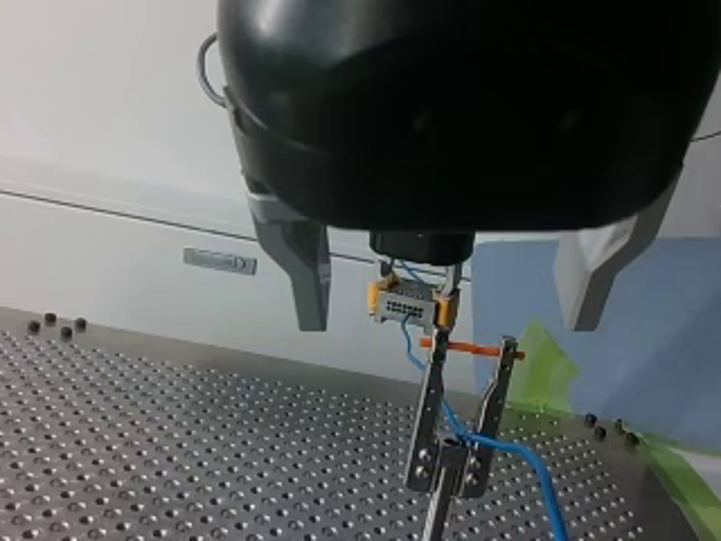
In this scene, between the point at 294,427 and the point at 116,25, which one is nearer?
the point at 294,427

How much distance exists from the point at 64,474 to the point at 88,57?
3.518 feet

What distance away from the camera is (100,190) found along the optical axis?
1.208 metres

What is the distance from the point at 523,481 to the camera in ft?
1.652

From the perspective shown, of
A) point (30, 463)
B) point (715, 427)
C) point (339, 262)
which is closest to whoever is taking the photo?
point (30, 463)

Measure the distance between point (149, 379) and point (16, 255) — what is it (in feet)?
2.281

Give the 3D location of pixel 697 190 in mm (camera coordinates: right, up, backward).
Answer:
(614, 146, -1230)

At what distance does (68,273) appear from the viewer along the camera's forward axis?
3.740 feet

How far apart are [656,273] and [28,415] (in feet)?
2.824

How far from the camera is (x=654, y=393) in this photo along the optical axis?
833mm

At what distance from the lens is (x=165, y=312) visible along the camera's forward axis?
1.139 meters

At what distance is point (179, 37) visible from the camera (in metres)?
1.284

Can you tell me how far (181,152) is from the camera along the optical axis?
1.321m

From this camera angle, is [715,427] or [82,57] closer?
[715,427]

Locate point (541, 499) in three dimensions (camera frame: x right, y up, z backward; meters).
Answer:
(0.130, -0.164, -0.482)

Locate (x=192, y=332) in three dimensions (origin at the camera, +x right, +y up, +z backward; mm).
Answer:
(-276, -102, -1141)

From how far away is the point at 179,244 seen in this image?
1119 millimetres

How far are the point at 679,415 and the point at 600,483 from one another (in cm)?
34.2

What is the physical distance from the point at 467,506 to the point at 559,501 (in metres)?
0.076

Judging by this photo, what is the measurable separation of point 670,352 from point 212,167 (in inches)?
34.30

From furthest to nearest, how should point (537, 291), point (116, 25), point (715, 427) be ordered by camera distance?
1. point (116, 25)
2. point (537, 291)
3. point (715, 427)

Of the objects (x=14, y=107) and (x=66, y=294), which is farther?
(x=14, y=107)

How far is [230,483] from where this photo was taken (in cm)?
43.4
